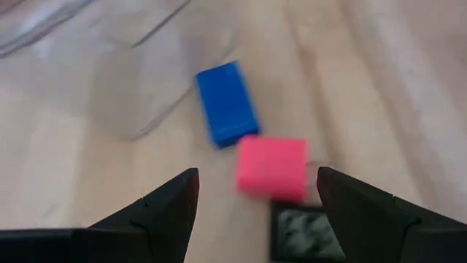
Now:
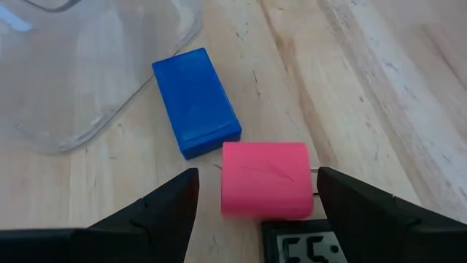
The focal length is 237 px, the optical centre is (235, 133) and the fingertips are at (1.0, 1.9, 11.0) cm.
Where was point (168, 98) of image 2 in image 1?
[206, 101]
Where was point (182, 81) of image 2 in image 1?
[216, 88]
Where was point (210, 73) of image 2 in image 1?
[238, 82]
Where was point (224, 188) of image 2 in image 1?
[240, 173]
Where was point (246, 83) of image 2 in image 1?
[270, 89]
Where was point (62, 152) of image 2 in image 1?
[130, 139]
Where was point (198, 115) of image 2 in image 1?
[227, 115]
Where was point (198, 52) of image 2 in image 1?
[228, 66]
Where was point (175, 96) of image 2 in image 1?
[211, 100]
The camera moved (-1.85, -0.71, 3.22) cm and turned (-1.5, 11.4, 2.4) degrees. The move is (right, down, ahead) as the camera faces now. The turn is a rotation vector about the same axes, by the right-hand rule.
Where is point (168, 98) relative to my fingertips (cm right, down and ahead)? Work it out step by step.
Same point in image 1: (206, 101)
Lens distortion: small
Corrected for the turn = (206, 101) rotated by (1.5, -11.4, -2.4) degrees = (155, 95)
Parallax in x = 155 − 168 = -13 px
Pixels from centre = 155 − 235 = -80 px
Depth = (focal length × move right − pixels from centre × move ahead) ÷ parallax = (237 × (-1.85) − (-80) × 3.22) ÷ (-13) = (-438.45 − (-257.6)) ÷ (-13) = -180.85 ÷ (-13) = 13.9 cm
Right of the camera = (x − centre x) × depth ÷ focal length = (168 − 235) × 13.9 ÷ 237 = -3.9 cm
Down from the camera = (y − centre y) × depth ÷ focal length = (98 − 133) × 13.9 ÷ 237 = -2.1 cm
Offset = (right, down, depth) − fingertips = (-3.9, -2.1, 13.9) − (1.0, 1.9, 11.0) = (-4.9, -4.0, 2.9) cm
Between the fingers? no
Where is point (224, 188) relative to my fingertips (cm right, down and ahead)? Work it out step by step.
Same point in image 1: (240, 173)
Lens distortion: small
Corrected for the turn = (240, 173) rotated by (1.5, -11.4, -2.4) degrees = (194, 168)
Parallax in x = 194 − 224 = -30 px
Pixels from centre = 194 − 235 = -41 px
Depth = (focal length × move right − pixels from centre × move ahead) ÷ parallax = (237 × (-1.85) − (-41) × 3.22) ÷ (-30) = (-438.45 − (-132.02)) ÷ (-30) = -306.43 ÷ (-30) = 10.2 cm
Right of the camera = (x − centre x) × depth ÷ focal length = (224 − 235) × 10.2 ÷ 237 = -0.5 cm
Down from the camera = (y − centre y) × depth ÷ focal length = (188 − 133) × 10.2 ÷ 237 = 2.4 cm
Offset = (right, down, depth) − fingertips = (-0.5, 2.4, 10.2) − (1.0, 1.9, 11.0) = (-1.5, 0.5, -0.8) cm
Between the fingers? yes
